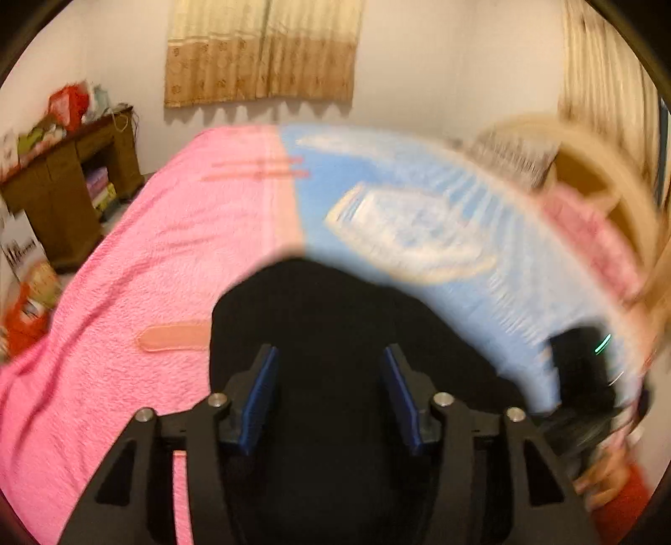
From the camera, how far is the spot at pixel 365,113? Roughly 5.6 ft from the viewpoint.
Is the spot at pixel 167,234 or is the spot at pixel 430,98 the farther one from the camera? The spot at pixel 430,98 is further away.
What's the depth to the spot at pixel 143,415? The camera is 0.2 ft from the spot at pixel 143,415.
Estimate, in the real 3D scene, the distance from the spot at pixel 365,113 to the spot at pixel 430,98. The distance is about 2.0 ft.
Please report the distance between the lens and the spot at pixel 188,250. 1.3 ft or so.
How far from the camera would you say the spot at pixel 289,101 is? The spot at pixel 289,101 sits about 5.1 ft away.
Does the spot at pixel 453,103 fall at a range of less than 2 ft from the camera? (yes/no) no
